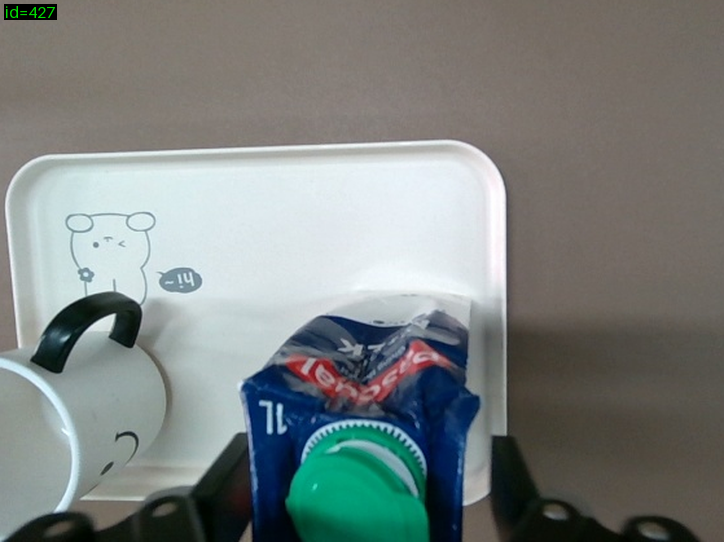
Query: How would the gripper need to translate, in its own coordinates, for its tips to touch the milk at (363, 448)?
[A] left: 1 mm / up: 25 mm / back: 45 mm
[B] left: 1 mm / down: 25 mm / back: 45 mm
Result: [A] left: 1 mm / up: 25 mm / back: 45 mm
